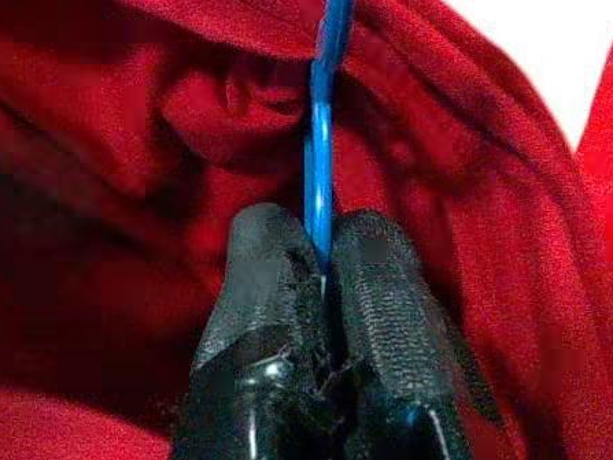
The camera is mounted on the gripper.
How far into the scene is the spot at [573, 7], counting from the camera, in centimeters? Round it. 39 centimeters
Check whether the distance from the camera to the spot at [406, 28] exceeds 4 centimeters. yes
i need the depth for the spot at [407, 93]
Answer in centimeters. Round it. 10 centimeters
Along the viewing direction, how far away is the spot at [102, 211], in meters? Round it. 0.13 meters
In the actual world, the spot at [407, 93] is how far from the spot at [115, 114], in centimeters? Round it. 6 centimeters
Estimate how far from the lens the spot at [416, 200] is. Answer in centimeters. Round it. 12 centimeters
